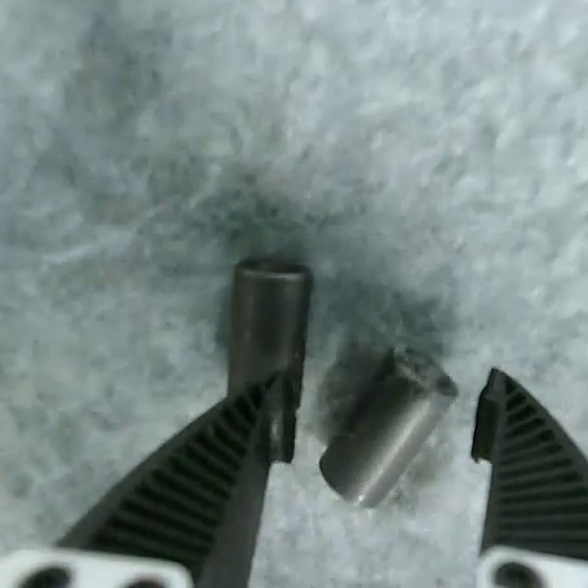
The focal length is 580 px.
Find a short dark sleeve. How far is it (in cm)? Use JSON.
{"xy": [388, 427], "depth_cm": 12.6}
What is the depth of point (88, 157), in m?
0.14
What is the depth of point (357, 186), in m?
0.13
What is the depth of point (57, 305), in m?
0.15
